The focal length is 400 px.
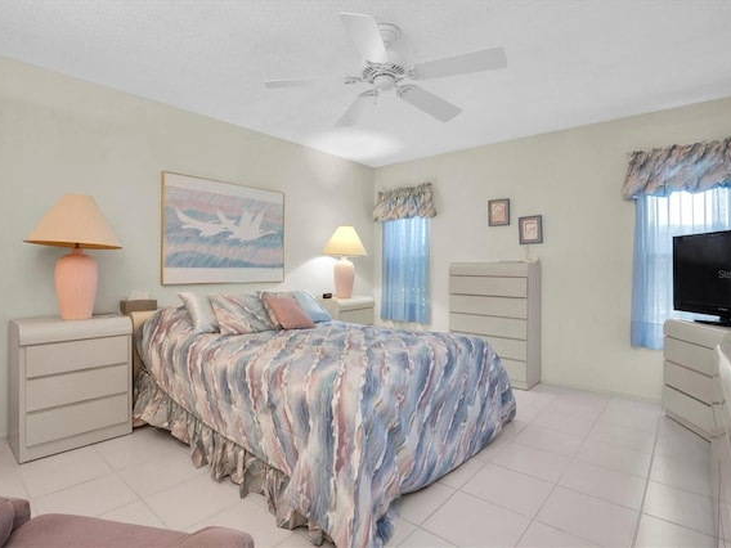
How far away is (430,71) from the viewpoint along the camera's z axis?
7.01 ft

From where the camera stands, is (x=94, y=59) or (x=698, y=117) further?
(x=698, y=117)

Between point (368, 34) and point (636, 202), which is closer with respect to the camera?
point (368, 34)

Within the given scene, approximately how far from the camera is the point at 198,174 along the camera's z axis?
346cm

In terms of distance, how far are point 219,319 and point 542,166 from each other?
337 cm

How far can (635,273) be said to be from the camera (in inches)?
137

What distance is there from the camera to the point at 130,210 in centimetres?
305

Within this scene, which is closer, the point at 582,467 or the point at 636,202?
the point at 582,467

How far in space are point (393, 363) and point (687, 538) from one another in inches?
55.7

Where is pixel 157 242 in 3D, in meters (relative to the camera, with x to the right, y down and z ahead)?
(-1.72, -0.26, 3.21)

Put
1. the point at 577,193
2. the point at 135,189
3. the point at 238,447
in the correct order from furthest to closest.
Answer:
the point at 577,193
the point at 135,189
the point at 238,447

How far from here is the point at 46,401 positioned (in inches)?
89.5

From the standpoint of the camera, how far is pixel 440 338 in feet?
8.19

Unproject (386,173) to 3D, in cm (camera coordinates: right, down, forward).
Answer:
(27, -133, 520)

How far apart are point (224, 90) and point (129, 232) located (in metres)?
1.33

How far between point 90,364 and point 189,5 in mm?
2164

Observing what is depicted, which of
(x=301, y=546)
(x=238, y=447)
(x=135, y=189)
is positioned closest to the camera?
(x=301, y=546)

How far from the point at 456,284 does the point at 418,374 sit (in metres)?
2.35

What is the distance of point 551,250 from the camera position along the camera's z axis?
3.98 metres

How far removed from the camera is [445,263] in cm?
468

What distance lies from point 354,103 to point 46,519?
8.13 ft

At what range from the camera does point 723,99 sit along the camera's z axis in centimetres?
318

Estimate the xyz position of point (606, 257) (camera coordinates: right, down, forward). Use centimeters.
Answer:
(218, -15, 366)
